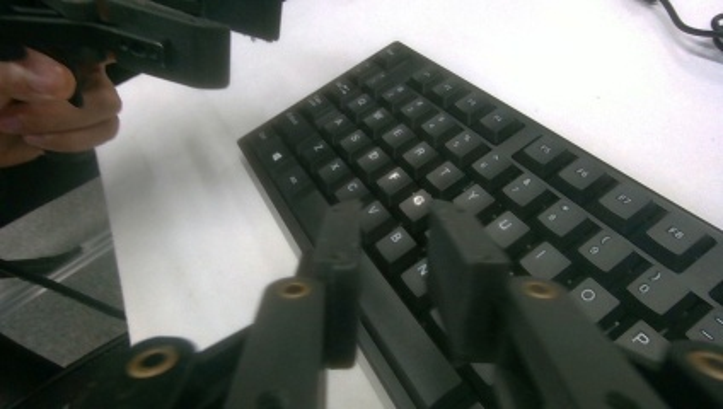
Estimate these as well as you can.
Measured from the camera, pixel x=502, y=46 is 246 millimetres away.
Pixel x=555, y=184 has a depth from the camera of 157 millimetres.
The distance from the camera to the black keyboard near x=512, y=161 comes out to 169 millimetres.
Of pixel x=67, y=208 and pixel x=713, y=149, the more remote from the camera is pixel x=67, y=208.
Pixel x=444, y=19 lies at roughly 282 millimetres from the camera.
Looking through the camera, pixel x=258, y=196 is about 220 millimetres away.
